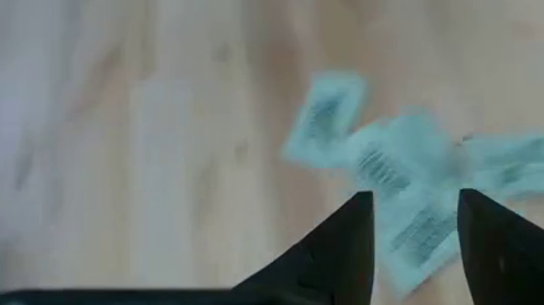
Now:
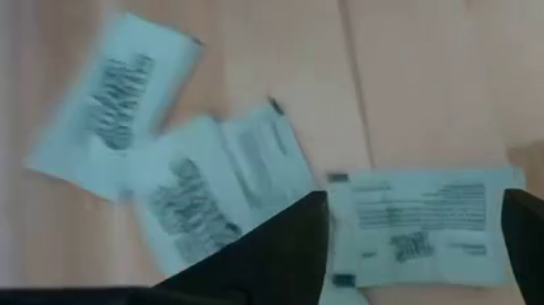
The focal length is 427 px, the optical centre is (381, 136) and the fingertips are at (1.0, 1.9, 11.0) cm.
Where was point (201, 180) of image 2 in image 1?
[381, 153]
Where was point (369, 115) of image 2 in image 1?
[476, 107]
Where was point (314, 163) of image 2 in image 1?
[446, 137]
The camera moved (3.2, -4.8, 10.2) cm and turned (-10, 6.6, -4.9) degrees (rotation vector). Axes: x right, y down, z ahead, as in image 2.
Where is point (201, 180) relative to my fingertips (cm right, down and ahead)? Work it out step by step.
Same point in image 1: (381, 153)
Lens distortion: small
Corrected for the turn = (381, 153) rotated by (10, -6.6, 4.9) degrees = (333, 76)
Shift in x = 333 - 201 = 132 px
Pixels from centre = 333 - 381 = -48 px
Depth = (focal length × move right - pixels from centre × move ahead) / shift = (427 × 3.2 - (-48) × 10.2) / 132 = (1366.4 - (-489.6)) / 132 = 1856 / 132 = 14.1 cm
Right of the camera = (x - centre x) × depth / focal length = (201 - 381) × 14.1 / 427 = -5.9 cm
Down from the camera = (y - centre y) × depth / focal length = (180 - 136) × 14.1 / 427 = 1.5 cm
From the fingertips = (right, down, depth) - fingertips = (-5.9, 1.5, 14.1) - (1.0, 1.9, 11.0) = (-6.9, -0.4, 3.1) cm
Between the fingers? no
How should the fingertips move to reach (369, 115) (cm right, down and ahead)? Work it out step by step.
Same point in image 1: (476, 107)
Lens distortion: small
Corrected for the turn = (476, 107) rotated by (10, -6.6, 4.9) degrees = (432, 38)
Shift in y = 38 - 115 = -77 px
Pixels from centre = 38 - 136 = -98 px
Depth = (focal length × move down - pixels from centre × move ahead) / shift = (427 × (-4.8) - (-98) × 10.2) / (-77) = (-2049.6 - (-999.6)) / (-77) = -1050 / (-77) = 13.6 cm
Right of the camera = (x - centre x) × depth / focal length = (369 - 381) × 13.6 / 427 = -0.4 cm
Down from the camera = (y - centre y) × depth / focal length = (115 - 136) × 13.6 / 427 = -0.7 cm
From the fingertips = (right, down, depth) - fingertips = (-0.4, -0.7, 13.6) - (1.0, 1.9, 11.0) = (-1.4, -2.6, 2.6) cm
Between the fingers? no
